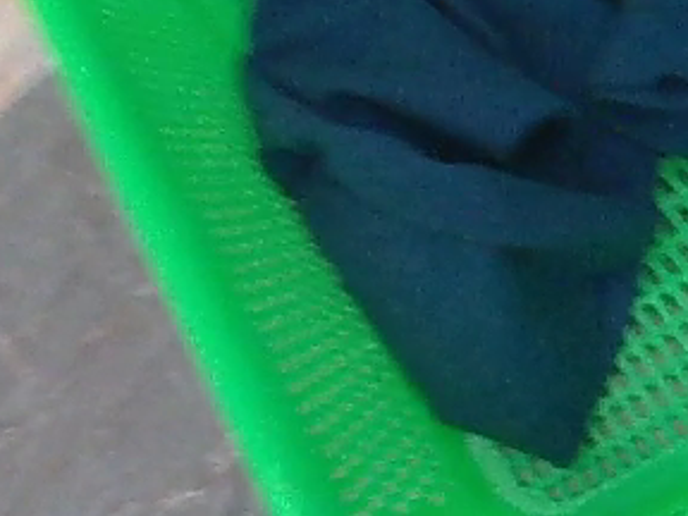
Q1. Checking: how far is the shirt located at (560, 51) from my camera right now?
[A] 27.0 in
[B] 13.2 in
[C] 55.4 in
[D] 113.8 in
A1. [B]

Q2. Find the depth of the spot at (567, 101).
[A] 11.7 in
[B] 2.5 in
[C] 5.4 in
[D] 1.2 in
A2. [A]

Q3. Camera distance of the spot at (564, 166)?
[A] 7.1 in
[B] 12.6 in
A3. [B]

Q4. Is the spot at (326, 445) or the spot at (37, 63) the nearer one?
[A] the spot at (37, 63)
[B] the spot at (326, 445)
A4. [B]

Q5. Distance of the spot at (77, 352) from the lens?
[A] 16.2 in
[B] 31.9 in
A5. [A]

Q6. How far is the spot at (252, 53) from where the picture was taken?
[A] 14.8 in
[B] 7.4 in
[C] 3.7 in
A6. [A]

